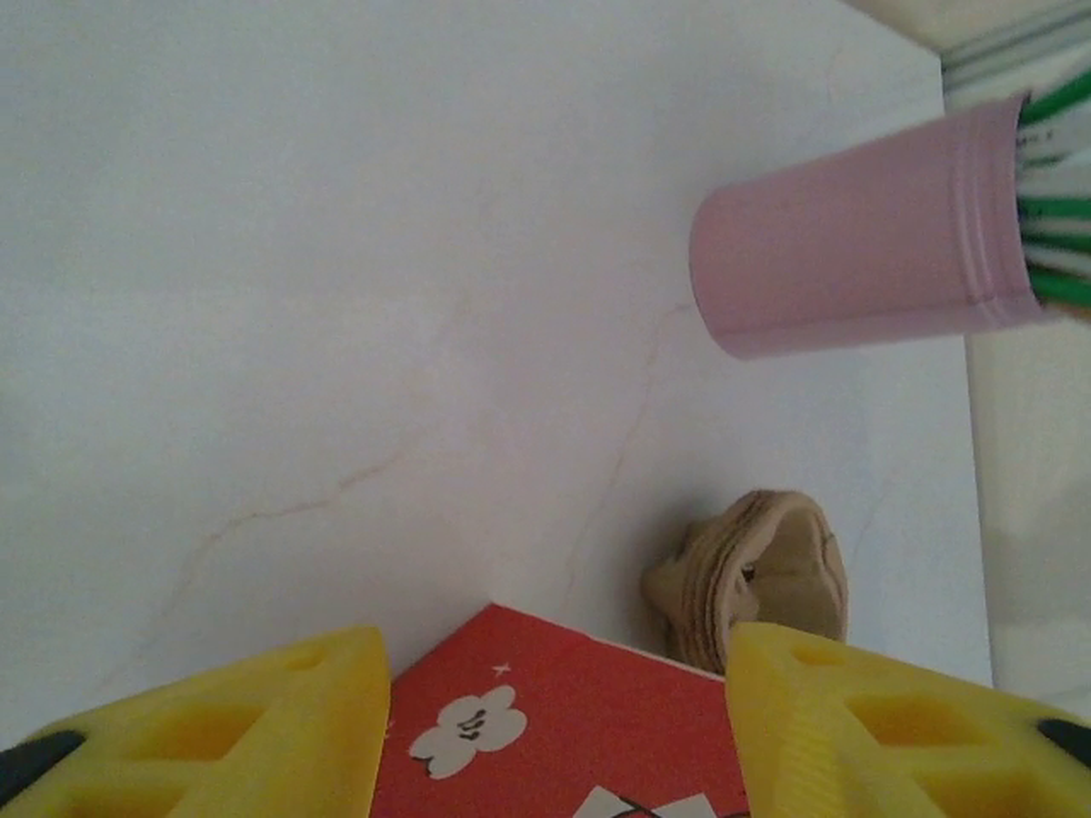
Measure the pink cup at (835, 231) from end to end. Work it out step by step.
Real span ≈ 15.3 cm
Endpoints: (691, 248), (1015, 212)
Span in pixels = √((1015 − 691)² + (248 − 212)²) = 326 px
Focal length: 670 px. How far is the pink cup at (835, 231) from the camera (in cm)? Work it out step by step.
Distance = focal length × real span ÷ span in pixels = 670 × 15.3 ÷ 326 = 31.4 cm
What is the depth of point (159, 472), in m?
0.202
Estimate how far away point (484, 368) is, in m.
0.282
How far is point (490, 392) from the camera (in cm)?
28.3
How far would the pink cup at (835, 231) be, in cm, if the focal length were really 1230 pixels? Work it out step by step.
Distance = focal length × real span ÷ span in pixels = 1230 × 15.3 ÷ 326 = 57.7 cm
